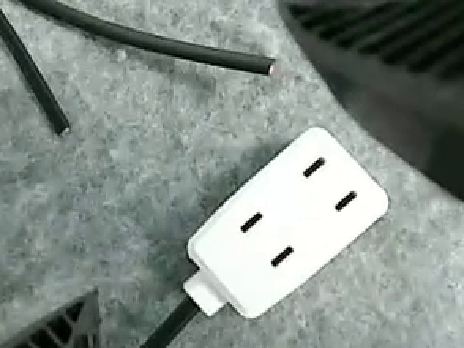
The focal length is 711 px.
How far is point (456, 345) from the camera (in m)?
0.192
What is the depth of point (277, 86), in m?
0.208
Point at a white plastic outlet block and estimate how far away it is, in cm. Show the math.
Pixel: (287, 221)
Endpoints: (196, 303), (355, 162)
Size in pixels = √((355 − 196)² + (303 − 162)²) = 213 px
Physical size ≈ 5.5 cm
Depth = focal length × physical size ÷ size in pixels = 711 × 5.5 ÷ 213 = 18.4 cm
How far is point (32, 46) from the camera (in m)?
0.221
